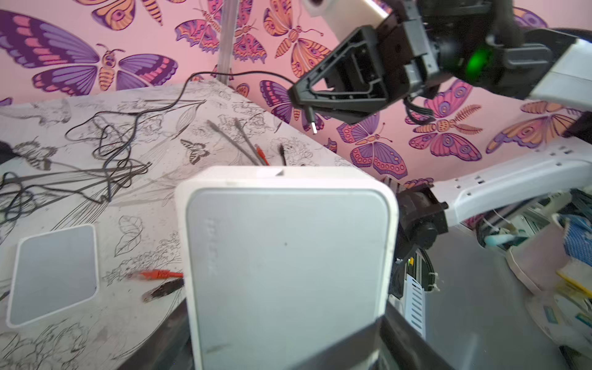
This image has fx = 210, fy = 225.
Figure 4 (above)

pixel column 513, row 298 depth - 478 millimetres
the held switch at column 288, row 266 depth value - 68 millimetres
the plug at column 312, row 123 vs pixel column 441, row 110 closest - The plug at column 312, row 123
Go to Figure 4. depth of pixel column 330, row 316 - 72 millimetres
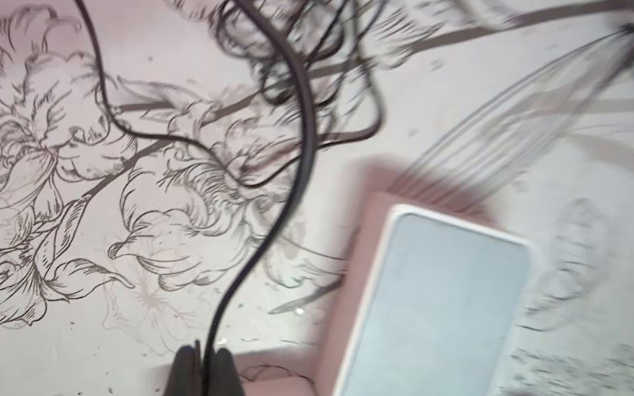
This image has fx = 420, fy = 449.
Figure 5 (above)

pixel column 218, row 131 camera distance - 183 millimetres
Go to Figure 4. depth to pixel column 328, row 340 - 73 millimetres
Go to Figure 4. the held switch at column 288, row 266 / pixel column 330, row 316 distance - 23 millimetres
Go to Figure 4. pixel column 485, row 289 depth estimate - 472 millimetres
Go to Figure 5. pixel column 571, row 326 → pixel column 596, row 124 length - 91 millimetres
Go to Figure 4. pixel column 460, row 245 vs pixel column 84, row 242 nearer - Pixel column 84, row 242
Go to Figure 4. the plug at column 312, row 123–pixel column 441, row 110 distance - 564 millimetres
